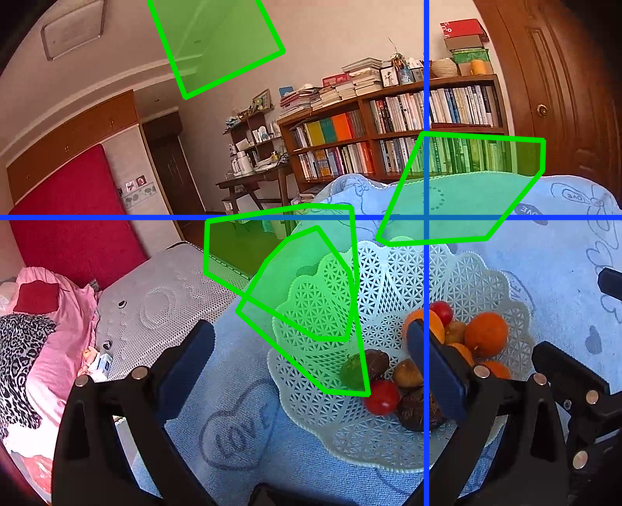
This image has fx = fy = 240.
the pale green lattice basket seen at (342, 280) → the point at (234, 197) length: 2.882 meters.
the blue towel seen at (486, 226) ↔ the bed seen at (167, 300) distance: 1.392 meters.
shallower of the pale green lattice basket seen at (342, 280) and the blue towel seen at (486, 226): The pale green lattice basket.
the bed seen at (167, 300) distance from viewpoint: 1.148 meters.
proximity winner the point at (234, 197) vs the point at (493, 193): The point at (493, 193).
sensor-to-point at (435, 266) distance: 0.227 meters.
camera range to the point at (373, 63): 0.991 meters.
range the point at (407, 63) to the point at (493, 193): 1.059 meters.
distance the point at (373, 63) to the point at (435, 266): 1.353 meters.
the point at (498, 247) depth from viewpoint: 0.259 meters.
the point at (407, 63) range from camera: 0.891 meters.
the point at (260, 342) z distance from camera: 0.189 meters.
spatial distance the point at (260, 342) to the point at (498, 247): 0.327 meters.
